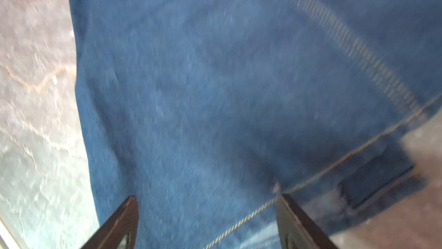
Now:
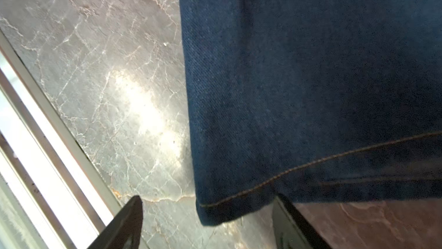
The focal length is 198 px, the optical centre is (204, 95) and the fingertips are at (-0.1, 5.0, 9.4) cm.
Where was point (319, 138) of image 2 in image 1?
[201, 230]
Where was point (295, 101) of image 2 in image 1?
[178, 207]
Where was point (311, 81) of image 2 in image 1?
[184, 188]
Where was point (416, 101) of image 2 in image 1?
[252, 181]
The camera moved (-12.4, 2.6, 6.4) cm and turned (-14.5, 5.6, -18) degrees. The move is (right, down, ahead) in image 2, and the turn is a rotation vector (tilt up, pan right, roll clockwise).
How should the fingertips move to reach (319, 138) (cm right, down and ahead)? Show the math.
Match in image 1: (201, 230)
Lens distortion: small
With the camera's turn undone = (201, 230) rotated by (14.5, -5.6, 18) degrees = (153, 159)
Parallax in x = 153 − 319 = -166 px
Pixels from centre = 153 − 204 = -51 px
Depth = (focal length × move right − pixels from centre × move ahead) ÷ parallax = (198 × (-12.4) − (-51) × 6.4) ÷ (-166) = (-2455.2 − (-326.4)) ÷ (-166) = -2128.8 ÷ (-166) = 12.8 cm
Right of the camera ≈ 7.5 cm
Down from the camera ≈ 2.6 cm
Offset = (right, down, depth) − fingertips = (7.5, 2.6, 12.8) − (-0.1, 5.0, 9.4) = (7.6, -2.4, 3.4) cm
Would closing now pinch that exact spot? no
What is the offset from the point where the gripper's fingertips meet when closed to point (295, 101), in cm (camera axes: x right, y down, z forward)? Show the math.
Match in image 1: (178, 207)
Lens distortion: small
With the camera's turn undone = (178, 207) rotated by (14.5, -5.6, 18) degrees = (138, 136)
Parallax in x = 138 − 295 = -157 px
Pixels from centre = 138 − 204 = -66 px
Depth = (focal length × move right − pixels from centre × move ahead) ÷ parallax = (198 × (-12.4) − (-66) × 6.4) ÷ (-157) = (-2455.2 − (-422.4)) ÷ (-157) = -2032.8 ÷ (-157) = 12.9 cm
Right of the camera = (x − centre x) × depth ÷ focal length = (295 − 204) × 12.9 ÷ 198 = 5.9 cm
Down from the camera = (y − centre y) × depth ÷ focal length = (101 − 95) × 12.9 ÷ 198 = 0.4 cm
Offset = (right, down, depth) − fingertips = (5.9, 0.4, 12.9) − (-0.1, 5.0, 9.4) = (6.0, -4.6, 3.5) cm
Would closing now pinch that exact spot? no
